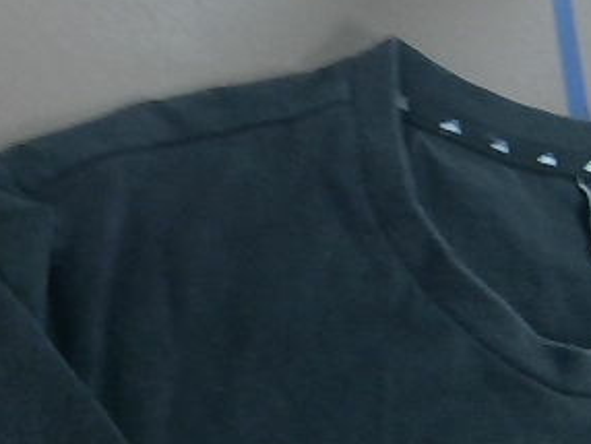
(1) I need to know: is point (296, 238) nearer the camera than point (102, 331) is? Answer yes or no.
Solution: No.
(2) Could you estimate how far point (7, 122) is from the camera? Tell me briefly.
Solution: The camera depth at point (7, 122) is 0.273 meters.
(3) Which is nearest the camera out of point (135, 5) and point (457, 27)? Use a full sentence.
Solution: In the comparison between point (135, 5) and point (457, 27), the closer to the camera is point (135, 5).
